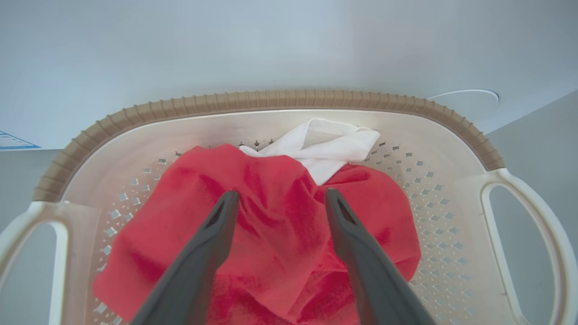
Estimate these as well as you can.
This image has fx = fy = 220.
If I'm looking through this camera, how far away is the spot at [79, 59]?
130 mm
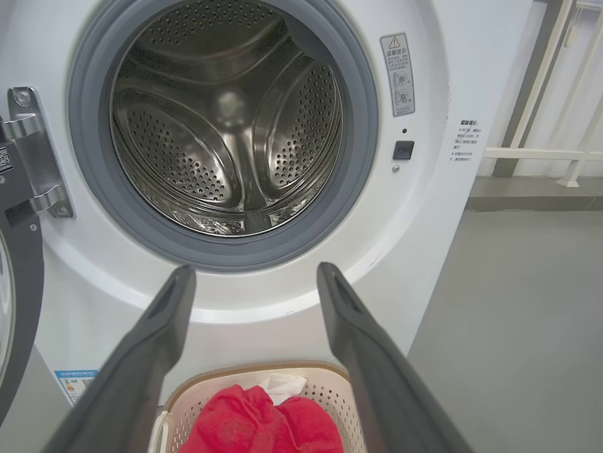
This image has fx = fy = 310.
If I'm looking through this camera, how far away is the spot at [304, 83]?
632 mm
